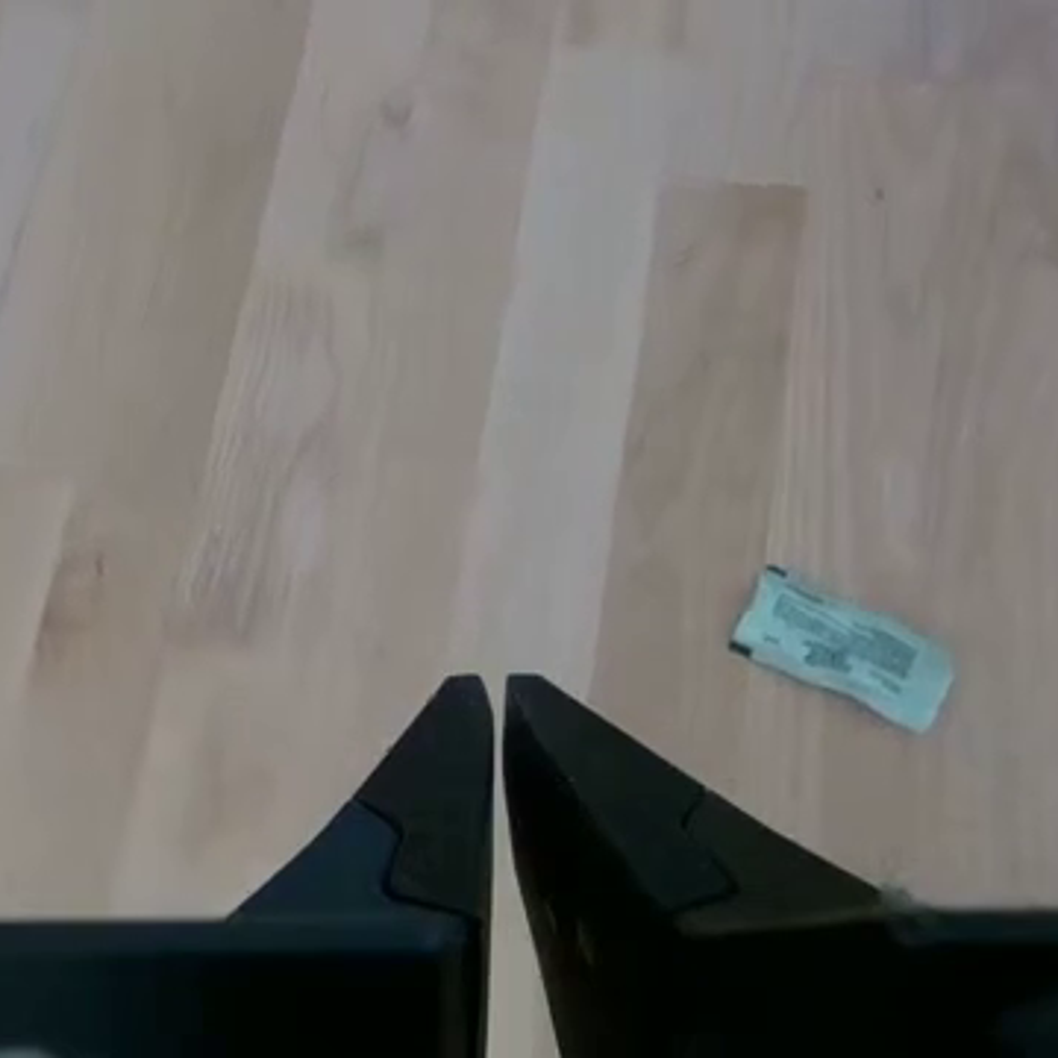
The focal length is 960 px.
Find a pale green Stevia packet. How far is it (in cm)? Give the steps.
Position in the image: (806, 633)
Endpoints: (751, 607), (944, 693)
Size in pixels = √((944 - 751)² + (693 - 607)²) = 211 px
Real size ≈ 5.9 cm
Distance from the camera = focal length × real size / size in pixels = 960 × 5.9 / 211 = 26.8 cm
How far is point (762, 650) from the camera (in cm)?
28.8
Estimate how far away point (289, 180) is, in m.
0.35
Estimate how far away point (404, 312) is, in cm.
33.3
